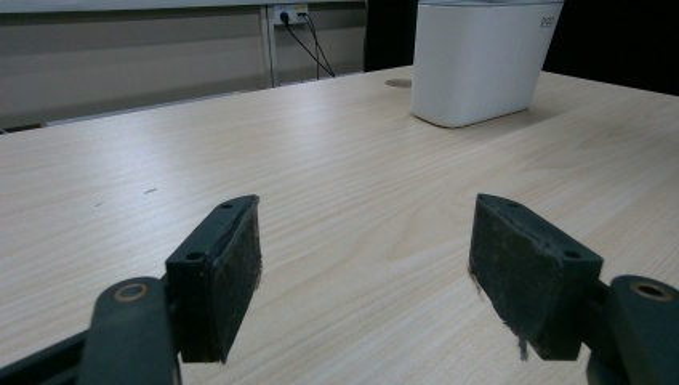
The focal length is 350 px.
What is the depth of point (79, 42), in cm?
116.6
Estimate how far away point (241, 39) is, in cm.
146.1
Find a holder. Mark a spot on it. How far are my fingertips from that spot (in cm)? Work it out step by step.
Where the fingertips would meet: pixel (369, 215), depth: about 11.4 cm
Holder: pixel (482, 61), depth: about 31.9 cm
Ahead = object depth - fingertip depth = 31.9 - 11.4 = 20.5 cm
Right of the fingertips: about 12.3 cm
Down from the fingertips: about -12.8 cm
Total distance = sqrt(ahead^2 + right^2 + down^2) = sqrt(20.5^2 + 12.3^2 + (-12.8)^2) = 27.1 cm
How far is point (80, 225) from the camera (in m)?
0.21
